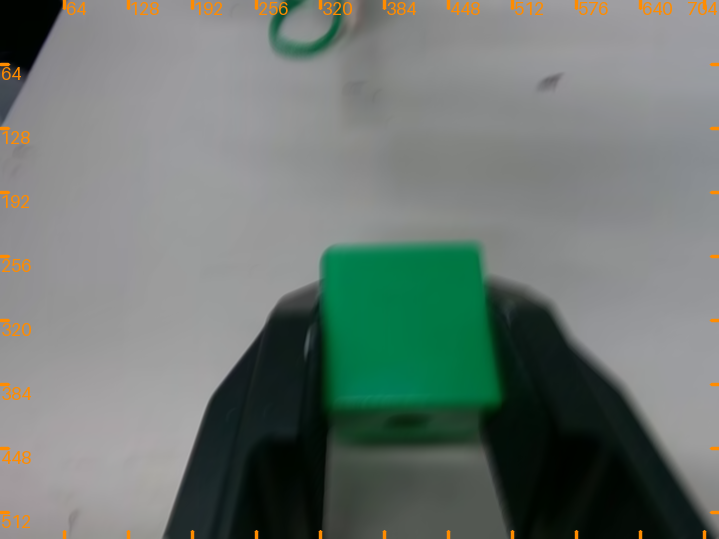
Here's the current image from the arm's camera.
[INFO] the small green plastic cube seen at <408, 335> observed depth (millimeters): 74
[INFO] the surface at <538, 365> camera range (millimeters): 66
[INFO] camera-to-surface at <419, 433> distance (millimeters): 86
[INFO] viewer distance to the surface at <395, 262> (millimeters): 82
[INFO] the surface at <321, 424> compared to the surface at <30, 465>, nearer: surface at <321, 424>
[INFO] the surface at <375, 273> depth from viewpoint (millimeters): 81
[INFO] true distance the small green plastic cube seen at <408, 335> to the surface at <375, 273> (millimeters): 13
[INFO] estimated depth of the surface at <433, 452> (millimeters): 77
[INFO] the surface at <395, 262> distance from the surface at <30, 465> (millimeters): 85
